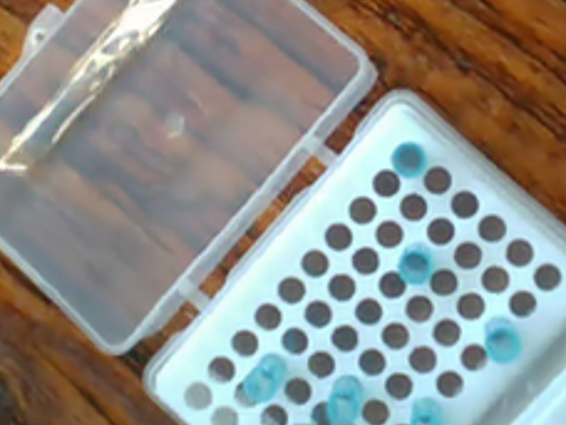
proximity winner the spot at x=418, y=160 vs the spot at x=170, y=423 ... the spot at x=418, y=160
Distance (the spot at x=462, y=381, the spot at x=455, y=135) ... 7.0 cm
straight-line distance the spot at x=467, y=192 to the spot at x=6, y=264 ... 16.8 cm
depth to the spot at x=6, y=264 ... 39.4 cm
